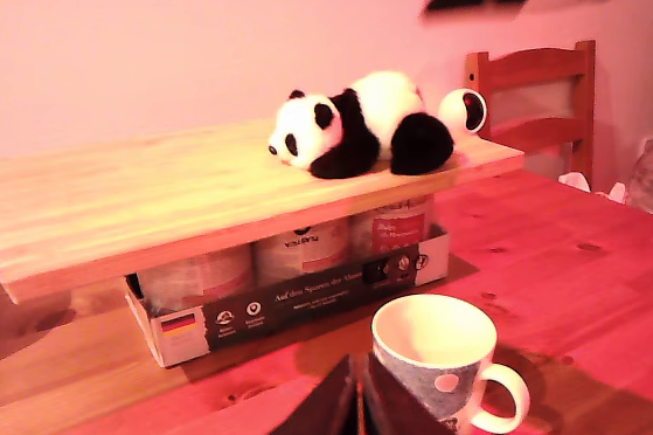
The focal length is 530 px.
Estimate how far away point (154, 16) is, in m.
0.676
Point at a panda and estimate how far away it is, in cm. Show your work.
Pixel: (337, 137)
Opposite edges: (275, 129), (439, 121)
Apparent span = √((439 - 275)² + (129 - 121)²) = 164 px
Real span ≈ 15.4 cm
Distance from the camera = focal length · real span / apparent span = 530 · 15.4 / 164 = 49.8 cm
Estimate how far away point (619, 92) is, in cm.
123.4
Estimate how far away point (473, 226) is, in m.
0.717
